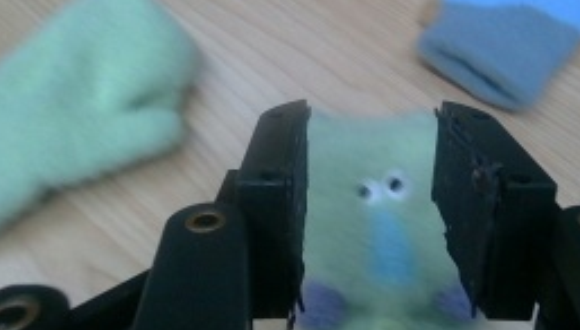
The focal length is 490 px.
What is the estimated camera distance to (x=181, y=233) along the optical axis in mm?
71

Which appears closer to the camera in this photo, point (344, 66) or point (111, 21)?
point (111, 21)

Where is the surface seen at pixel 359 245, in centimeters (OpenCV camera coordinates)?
(2.3, 2.6, 16.4)

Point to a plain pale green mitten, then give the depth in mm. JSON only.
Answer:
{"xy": [44, 111], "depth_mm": 186}

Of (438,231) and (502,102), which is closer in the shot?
(438,231)

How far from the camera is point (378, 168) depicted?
0.17 metres

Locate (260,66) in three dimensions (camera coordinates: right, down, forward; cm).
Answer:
(-1.3, -4.6, 22.5)

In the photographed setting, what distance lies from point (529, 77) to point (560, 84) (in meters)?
0.03

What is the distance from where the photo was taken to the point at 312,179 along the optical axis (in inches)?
6.86

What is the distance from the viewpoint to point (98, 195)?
195 millimetres

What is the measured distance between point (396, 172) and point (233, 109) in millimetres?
79

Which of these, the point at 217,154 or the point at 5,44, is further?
the point at 5,44

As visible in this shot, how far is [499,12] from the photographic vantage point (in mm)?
228

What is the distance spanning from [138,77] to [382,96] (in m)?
0.10

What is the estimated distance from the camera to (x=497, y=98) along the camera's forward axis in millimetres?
207

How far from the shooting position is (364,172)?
0.572 ft

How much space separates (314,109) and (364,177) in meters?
0.05

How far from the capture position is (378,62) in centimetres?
22.8
